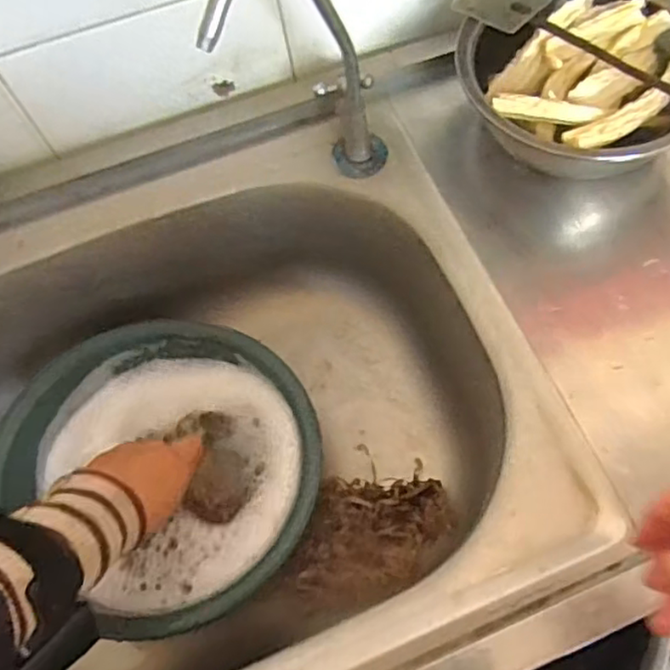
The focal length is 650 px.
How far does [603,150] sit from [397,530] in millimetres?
313

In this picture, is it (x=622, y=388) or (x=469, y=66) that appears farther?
(x=469, y=66)

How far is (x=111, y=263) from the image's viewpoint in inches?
21.53

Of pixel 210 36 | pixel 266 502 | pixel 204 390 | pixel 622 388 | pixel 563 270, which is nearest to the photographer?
pixel 210 36

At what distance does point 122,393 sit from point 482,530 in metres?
0.33

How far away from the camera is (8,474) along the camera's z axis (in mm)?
509

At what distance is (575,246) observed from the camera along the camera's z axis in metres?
0.47

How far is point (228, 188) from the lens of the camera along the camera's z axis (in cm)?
52.3

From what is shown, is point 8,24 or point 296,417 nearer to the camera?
point 8,24

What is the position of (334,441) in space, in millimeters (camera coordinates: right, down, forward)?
(0, 94, 570)

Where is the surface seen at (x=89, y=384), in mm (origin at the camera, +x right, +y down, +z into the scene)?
(-202, 42, 556)

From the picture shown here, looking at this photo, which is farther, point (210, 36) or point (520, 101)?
point (520, 101)

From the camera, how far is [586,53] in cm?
45.5

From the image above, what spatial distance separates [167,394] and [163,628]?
19.3 cm

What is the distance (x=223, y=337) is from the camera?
55.6 cm

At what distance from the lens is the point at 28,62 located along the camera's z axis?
1.524 ft

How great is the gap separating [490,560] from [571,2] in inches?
15.69

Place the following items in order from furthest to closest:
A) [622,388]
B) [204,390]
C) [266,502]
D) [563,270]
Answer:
[204,390] → [266,502] → [563,270] → [622,388]

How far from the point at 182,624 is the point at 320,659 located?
0.13m

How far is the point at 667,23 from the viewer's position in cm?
46.0

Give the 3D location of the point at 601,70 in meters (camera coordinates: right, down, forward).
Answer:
(0.188, -0.186, 0.451)

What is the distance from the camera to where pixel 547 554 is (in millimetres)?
362

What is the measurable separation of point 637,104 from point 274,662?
0.42 metres
